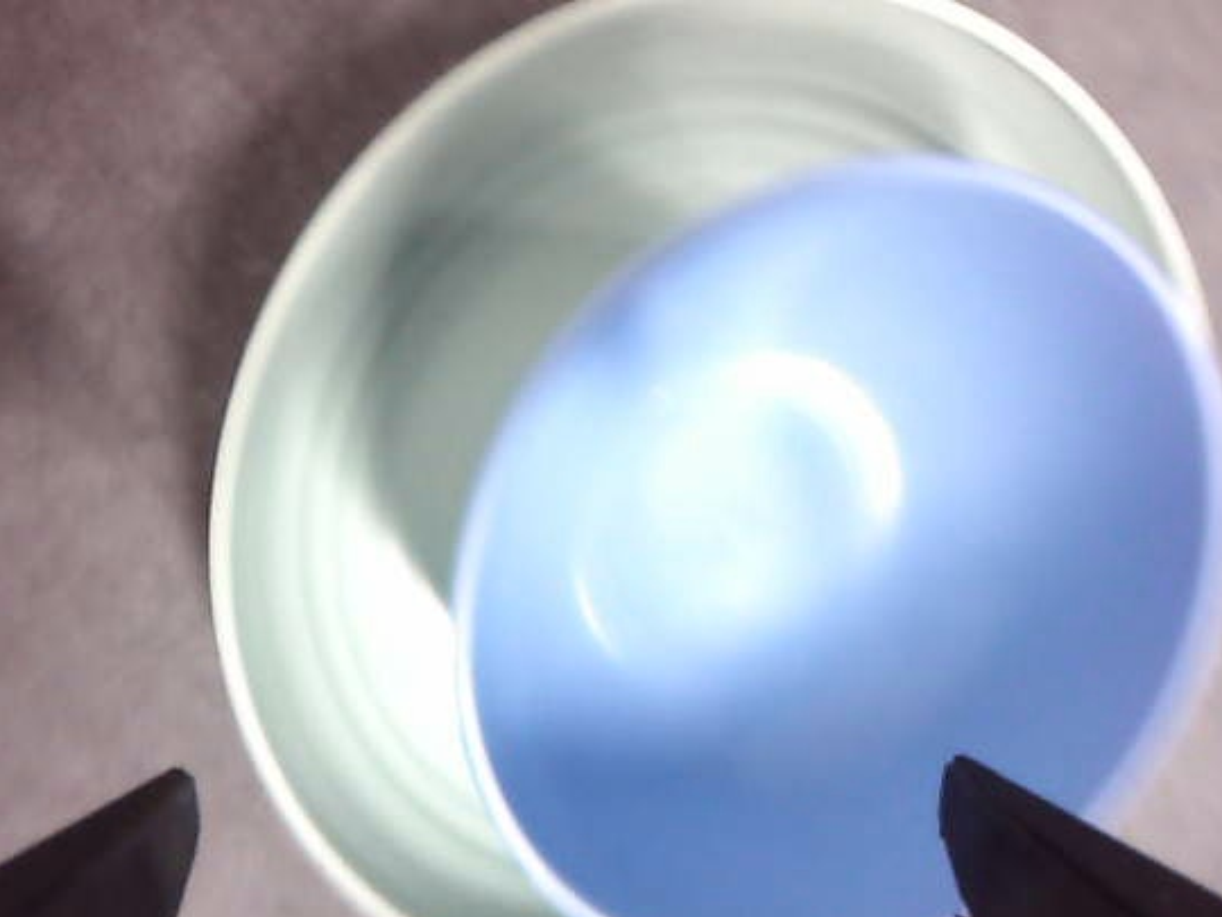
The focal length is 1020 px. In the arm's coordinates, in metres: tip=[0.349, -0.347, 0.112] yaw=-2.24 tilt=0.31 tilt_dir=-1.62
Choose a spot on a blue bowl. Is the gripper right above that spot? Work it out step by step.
Blue bowl: pixel (861, 499)
Going straight down, the gripper lands at: (502, 670)
Offset right in the image ~ 0.084 m
Offset up in the image ~ 0.022 m
Image right, in the arm's axes = (cos(yaw), sin(yaw)) = (cos(-2.24), sin(-2.24)) = (-0.620, -0.784)
Image up, in the arm's axes = (-sin(yaw), cos(yaw)) = (0.784, -0.620)
Move = offset right * image right + offset up * image up = 0.084 * (-0.620, -0.784) + 0.022 * (0.784, -0.620) = (-0.035, -0.079) m
Goal = tip + move = (0.349, -0.347) + (-0.035, -0.079) = (0.314, -0.426) m
Length of the move = sqrt((-0.035)**2 + (-0.079)**2) = 0.086 m
Lined up (within 0.02 m)? 0.086 >= 0.02, so no
